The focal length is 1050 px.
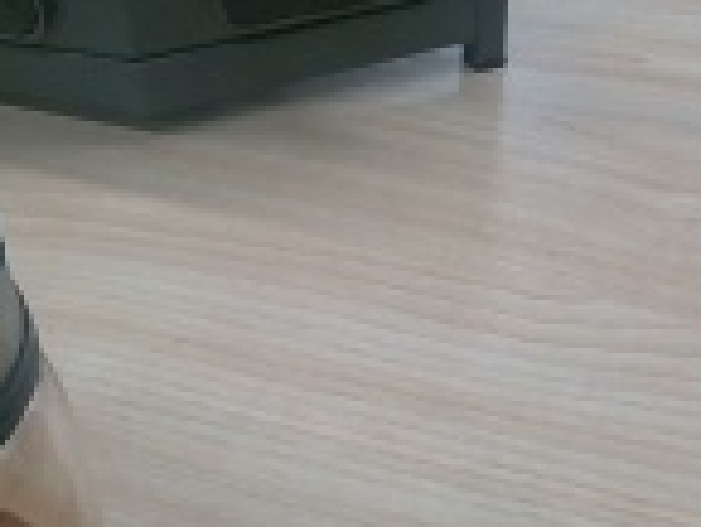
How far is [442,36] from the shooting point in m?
0.423

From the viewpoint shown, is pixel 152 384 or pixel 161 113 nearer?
pixel 152 384

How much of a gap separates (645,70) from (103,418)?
0.268 metres

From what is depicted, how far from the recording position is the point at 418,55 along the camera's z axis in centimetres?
44.9

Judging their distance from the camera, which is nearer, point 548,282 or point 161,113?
point 548,282

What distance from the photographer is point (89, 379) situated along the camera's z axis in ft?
0.959

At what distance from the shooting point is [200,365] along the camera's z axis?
296mm

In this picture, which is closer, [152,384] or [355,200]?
[152,384]

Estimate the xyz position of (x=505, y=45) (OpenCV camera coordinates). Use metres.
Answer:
(0.063, -0.088, 0.435)

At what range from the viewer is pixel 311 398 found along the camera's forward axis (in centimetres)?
28.4

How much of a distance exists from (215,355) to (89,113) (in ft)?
0.504

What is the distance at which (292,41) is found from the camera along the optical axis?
0.399 metres

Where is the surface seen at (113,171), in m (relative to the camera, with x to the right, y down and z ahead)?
(-0.086, -0.033, 0.381)

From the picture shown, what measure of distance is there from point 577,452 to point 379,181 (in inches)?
5.47

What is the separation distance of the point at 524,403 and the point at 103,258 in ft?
0.472

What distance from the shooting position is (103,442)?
0.894ft

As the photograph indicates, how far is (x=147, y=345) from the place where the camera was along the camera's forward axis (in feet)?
0.994

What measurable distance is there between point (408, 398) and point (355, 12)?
17.7 centimetres

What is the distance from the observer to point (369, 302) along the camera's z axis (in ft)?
1.040

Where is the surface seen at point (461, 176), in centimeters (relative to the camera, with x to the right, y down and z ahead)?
(3.9, -3.0, 37.2)

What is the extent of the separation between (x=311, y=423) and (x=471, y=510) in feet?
0.162
